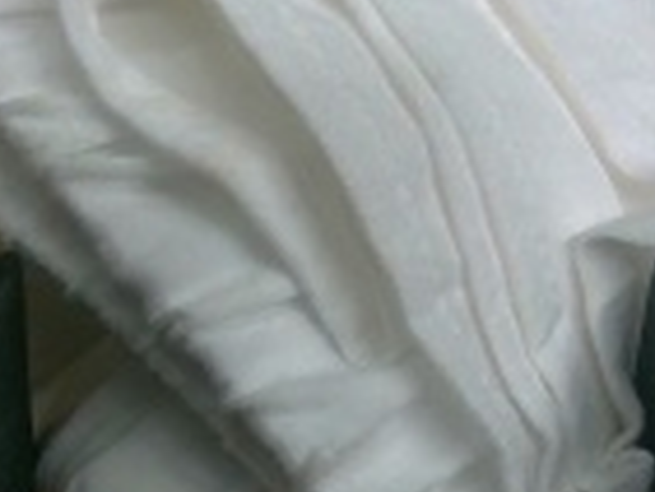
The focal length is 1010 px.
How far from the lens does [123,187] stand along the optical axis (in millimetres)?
87

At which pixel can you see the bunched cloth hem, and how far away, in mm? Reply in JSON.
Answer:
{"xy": [350, 438], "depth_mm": 84}

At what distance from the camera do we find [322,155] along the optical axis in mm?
88

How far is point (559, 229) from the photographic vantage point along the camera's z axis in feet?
0.323

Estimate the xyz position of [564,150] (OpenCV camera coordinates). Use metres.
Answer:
(0.023, -0.009, 0.103)

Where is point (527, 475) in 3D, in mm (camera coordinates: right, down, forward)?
(17, 20, 87)

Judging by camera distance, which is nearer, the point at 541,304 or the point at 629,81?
the point at 541,304

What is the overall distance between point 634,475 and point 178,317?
0.043 meters

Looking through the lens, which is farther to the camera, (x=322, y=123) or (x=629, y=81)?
(x=629, y=81)

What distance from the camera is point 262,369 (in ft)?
0.275

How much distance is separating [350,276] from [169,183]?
0.018 m

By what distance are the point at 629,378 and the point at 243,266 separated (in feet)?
0.126

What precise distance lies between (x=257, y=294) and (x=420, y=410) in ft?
0.056

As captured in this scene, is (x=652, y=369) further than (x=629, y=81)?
No

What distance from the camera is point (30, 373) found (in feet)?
0.315

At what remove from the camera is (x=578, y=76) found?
109mm

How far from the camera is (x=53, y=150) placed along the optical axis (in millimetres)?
87

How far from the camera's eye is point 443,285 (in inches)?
3.49
